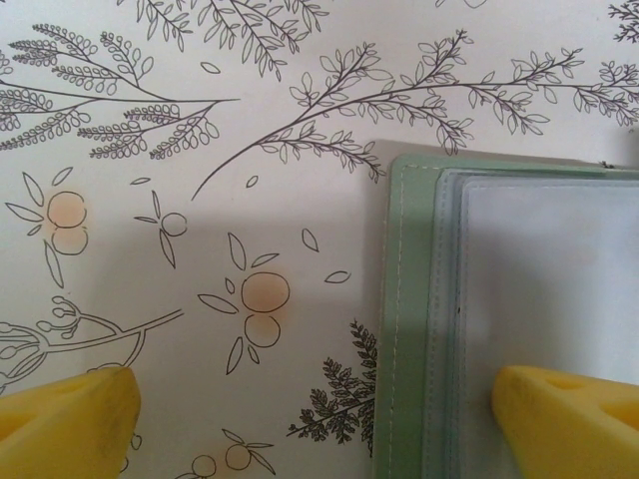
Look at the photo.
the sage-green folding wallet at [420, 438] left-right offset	2.4 cm right.
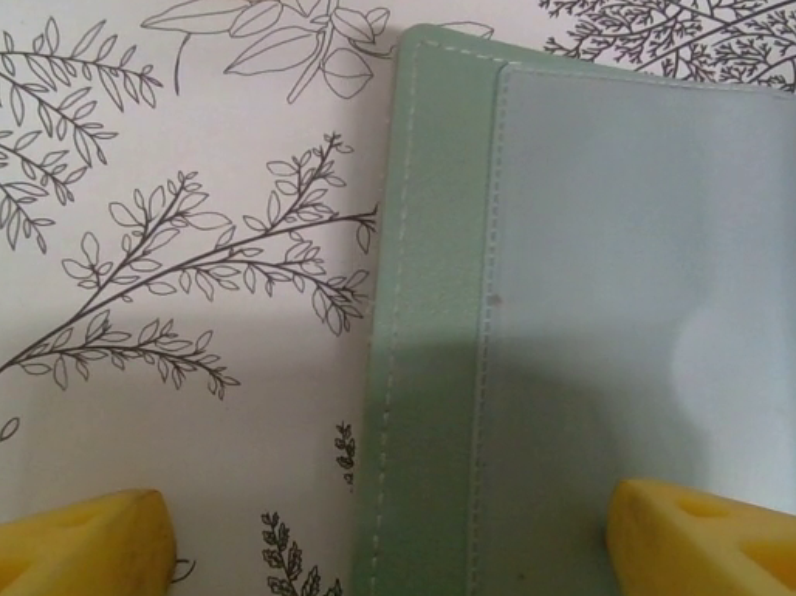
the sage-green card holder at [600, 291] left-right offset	3.6 cm right.
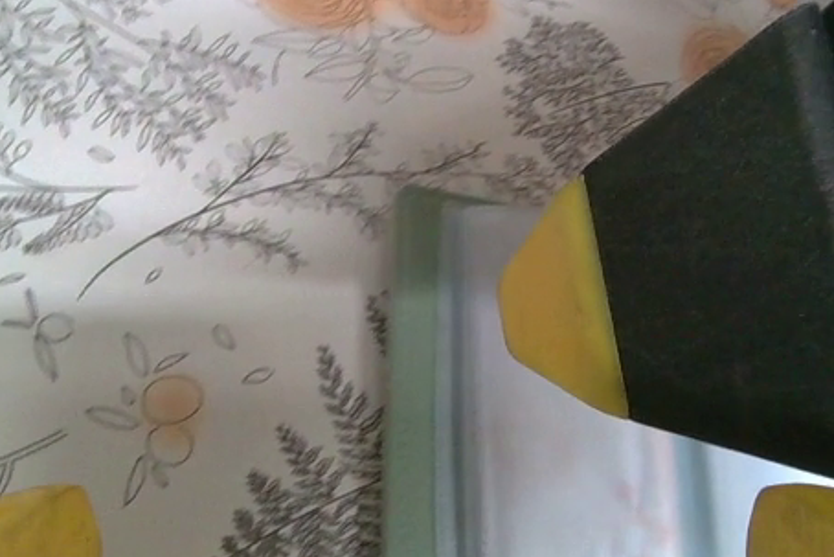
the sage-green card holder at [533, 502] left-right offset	2.2 cm right.
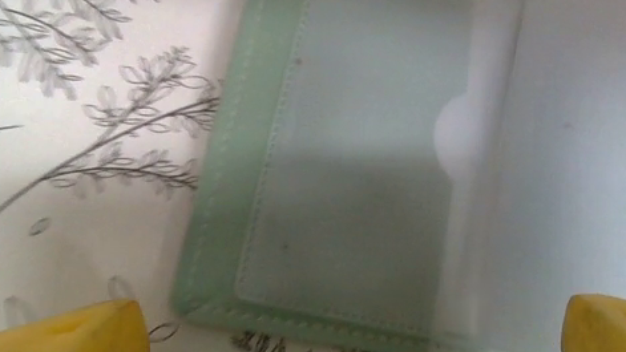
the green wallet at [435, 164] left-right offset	2.1 cm right.
